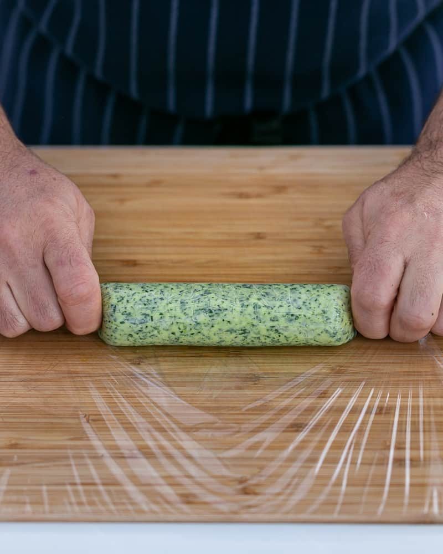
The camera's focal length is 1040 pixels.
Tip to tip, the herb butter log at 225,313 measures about 14.2 cm.
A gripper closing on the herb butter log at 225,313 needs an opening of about 3.4 cm.
